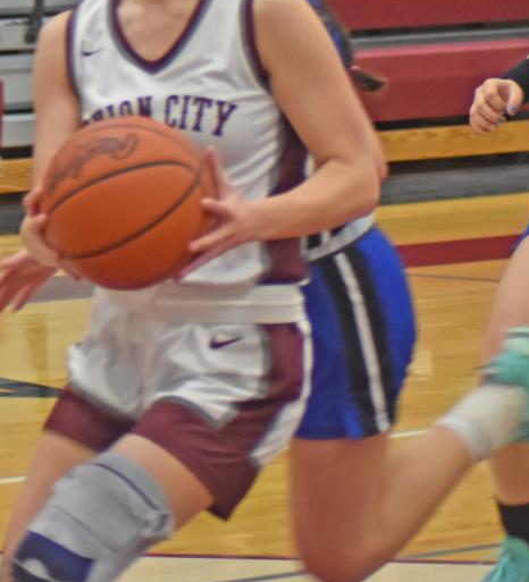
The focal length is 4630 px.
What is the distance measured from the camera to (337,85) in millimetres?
6049

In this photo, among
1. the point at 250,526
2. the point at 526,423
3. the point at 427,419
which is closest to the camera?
the point at 526,423

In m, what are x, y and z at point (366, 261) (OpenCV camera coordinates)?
(0.15, -0.04, 6.64)

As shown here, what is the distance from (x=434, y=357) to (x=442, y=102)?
24.1 feet

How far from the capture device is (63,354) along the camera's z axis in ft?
43.4

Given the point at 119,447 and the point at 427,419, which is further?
the point at 427,419

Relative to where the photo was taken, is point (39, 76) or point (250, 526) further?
point (250, 526)

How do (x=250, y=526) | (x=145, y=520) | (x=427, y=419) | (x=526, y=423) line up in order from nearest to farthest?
(x=145, y=520) < (x=526, y=423) < (x=250, y=526) < (x=427, y=419)

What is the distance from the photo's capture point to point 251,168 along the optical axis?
20.2ft

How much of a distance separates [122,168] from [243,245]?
26 centimetres

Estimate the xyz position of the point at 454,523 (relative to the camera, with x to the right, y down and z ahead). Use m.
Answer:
(0.39, 0.47, 9.46)

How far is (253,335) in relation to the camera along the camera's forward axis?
600 centimetres

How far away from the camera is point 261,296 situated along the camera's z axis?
19.8 ft

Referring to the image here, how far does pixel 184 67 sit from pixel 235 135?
11cm

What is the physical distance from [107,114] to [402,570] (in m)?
2.71

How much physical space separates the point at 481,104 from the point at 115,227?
2.31m

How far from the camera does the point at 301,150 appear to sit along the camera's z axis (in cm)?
629

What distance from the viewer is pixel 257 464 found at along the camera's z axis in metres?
5.96

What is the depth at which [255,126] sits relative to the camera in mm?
6111

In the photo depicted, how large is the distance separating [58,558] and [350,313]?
1.16 metres

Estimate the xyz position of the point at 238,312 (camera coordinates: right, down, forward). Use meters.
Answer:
(-0.03, 0.03, 6.00)

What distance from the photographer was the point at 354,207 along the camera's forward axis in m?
6.08

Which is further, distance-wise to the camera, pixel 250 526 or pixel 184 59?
pixel 250 526
